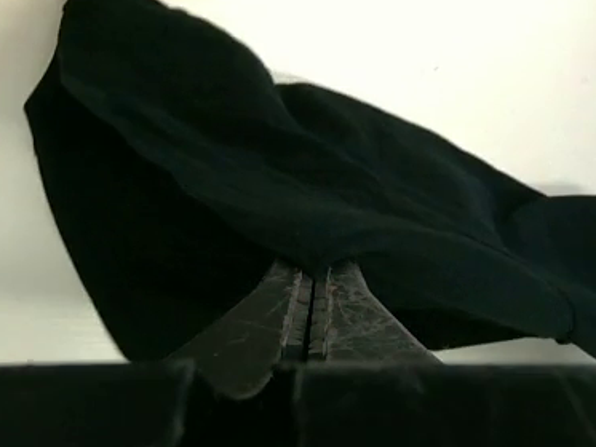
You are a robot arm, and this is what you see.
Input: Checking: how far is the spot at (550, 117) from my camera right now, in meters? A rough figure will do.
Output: about 0.65 m
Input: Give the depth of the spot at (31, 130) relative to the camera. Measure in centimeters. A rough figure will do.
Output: about 38 cm
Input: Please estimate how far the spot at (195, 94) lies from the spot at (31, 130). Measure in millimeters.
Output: about 102 mm
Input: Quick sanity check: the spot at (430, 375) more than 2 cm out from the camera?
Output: yes
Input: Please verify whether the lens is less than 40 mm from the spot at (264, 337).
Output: no
